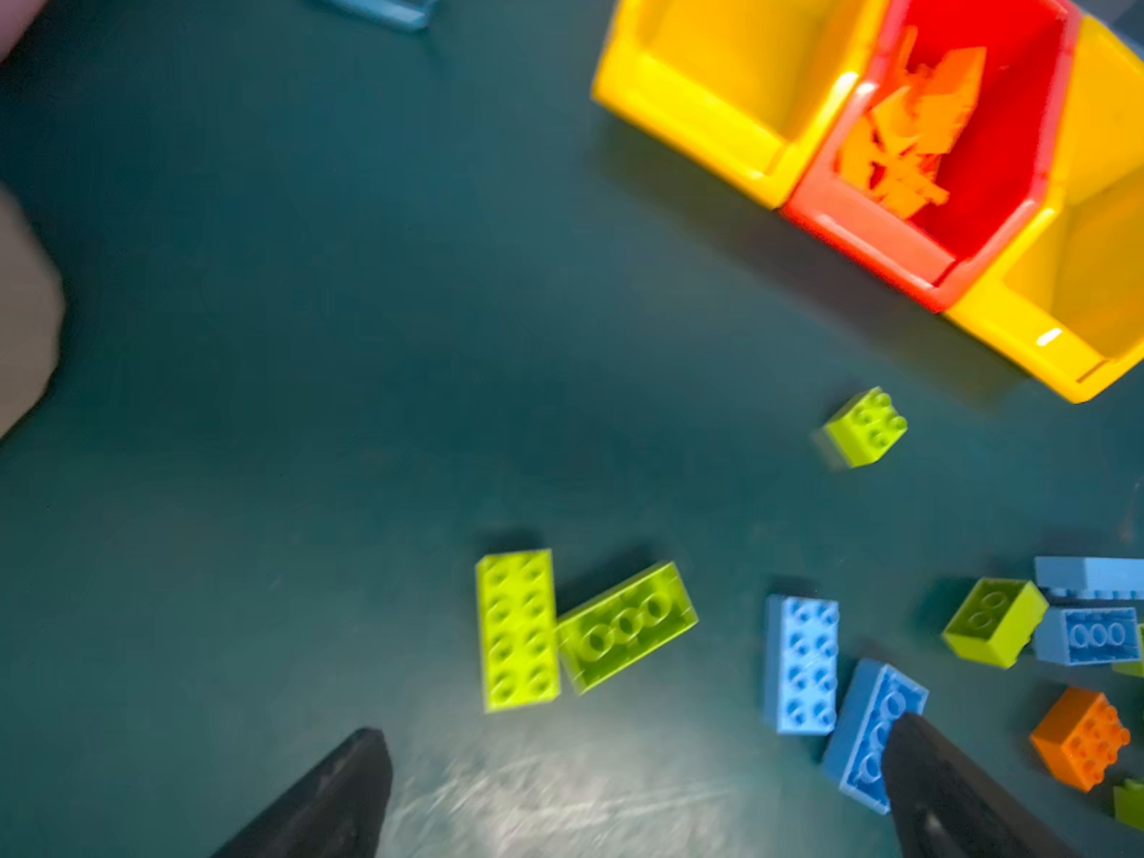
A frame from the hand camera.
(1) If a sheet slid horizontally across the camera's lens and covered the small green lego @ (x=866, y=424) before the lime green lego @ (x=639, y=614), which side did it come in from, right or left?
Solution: right
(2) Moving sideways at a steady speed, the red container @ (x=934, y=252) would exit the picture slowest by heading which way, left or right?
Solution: left
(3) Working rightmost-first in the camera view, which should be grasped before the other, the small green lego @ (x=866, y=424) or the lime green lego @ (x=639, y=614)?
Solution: the small green lego
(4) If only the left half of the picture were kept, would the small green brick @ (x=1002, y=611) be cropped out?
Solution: yes
